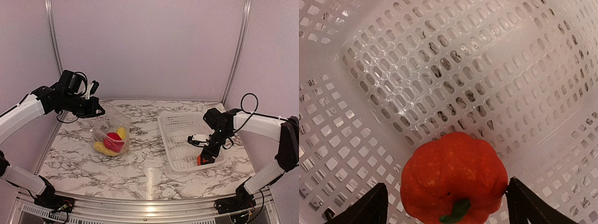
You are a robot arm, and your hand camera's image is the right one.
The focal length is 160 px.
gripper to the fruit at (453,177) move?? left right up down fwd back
right by 3 millimetres; up by 20 millimetres; back by 5 millimetres

